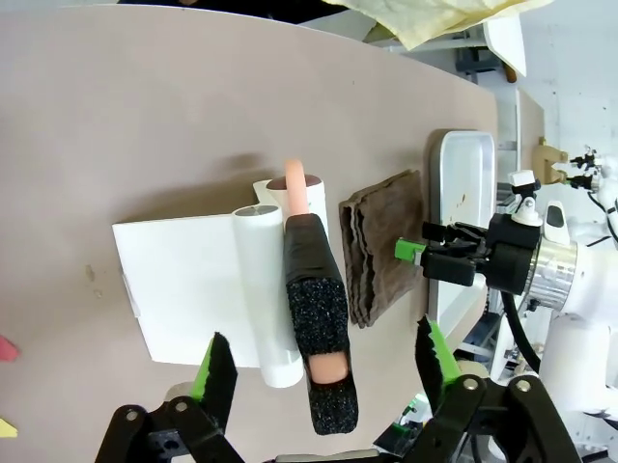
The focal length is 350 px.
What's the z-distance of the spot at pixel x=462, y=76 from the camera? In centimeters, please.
300.5 centimeters
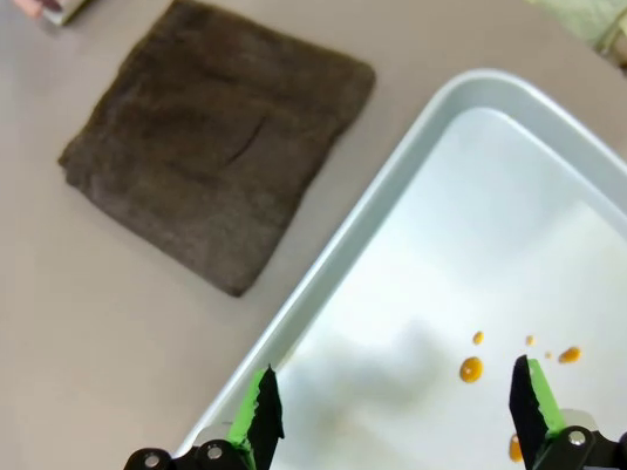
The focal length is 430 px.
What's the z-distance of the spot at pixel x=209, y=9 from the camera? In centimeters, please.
26.7 centimeters
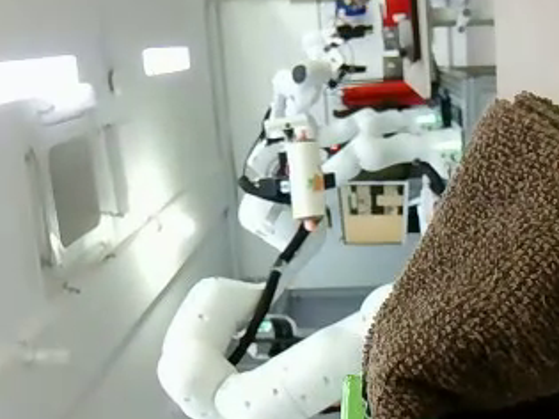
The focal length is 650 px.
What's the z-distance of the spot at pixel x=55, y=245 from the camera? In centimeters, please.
294.6 centimeters
